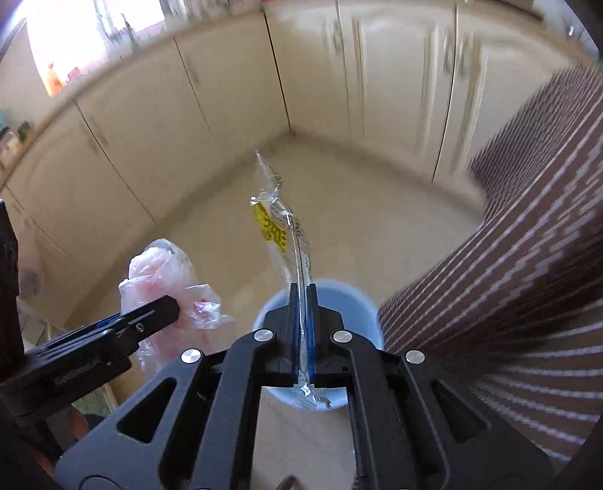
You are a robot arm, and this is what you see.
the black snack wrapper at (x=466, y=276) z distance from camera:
black snack wrapper not found
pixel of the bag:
(x=165, y=279)
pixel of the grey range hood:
not in the image
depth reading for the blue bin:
0.41m
